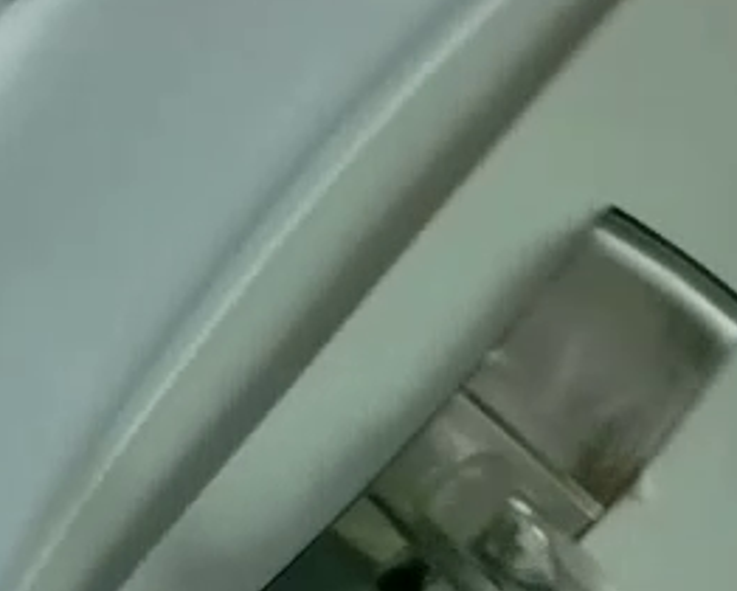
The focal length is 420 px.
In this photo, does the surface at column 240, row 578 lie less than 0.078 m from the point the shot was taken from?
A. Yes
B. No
B. No
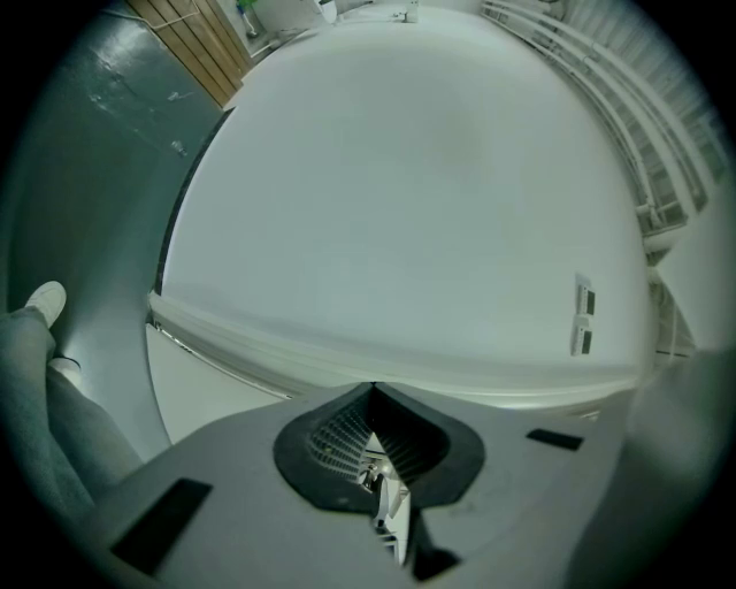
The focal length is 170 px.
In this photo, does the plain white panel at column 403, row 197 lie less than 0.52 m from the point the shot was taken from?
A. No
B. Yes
B. Yes
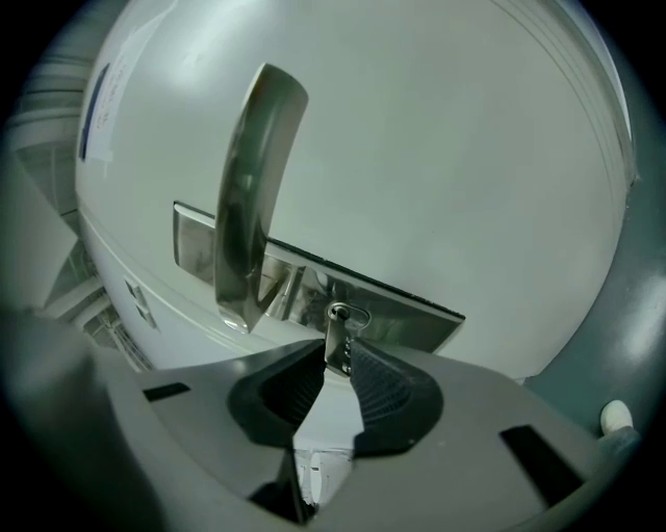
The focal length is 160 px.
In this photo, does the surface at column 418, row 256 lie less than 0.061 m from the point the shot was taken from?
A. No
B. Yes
A. No
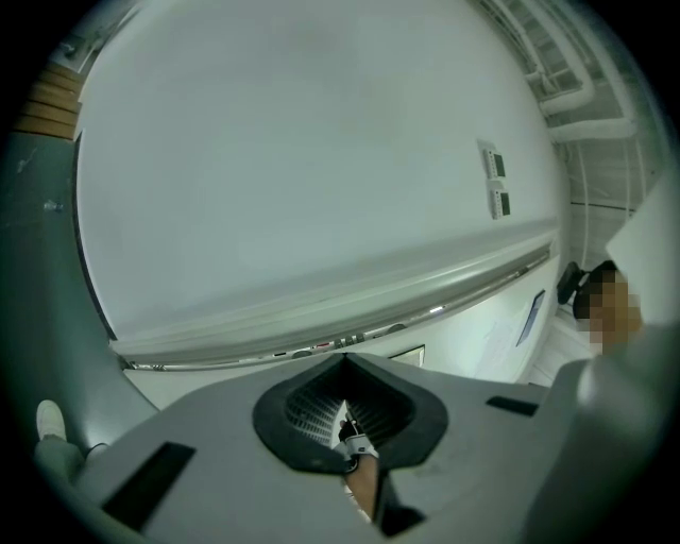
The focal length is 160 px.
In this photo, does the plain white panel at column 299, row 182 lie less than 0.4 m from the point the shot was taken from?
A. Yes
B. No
A. Yes
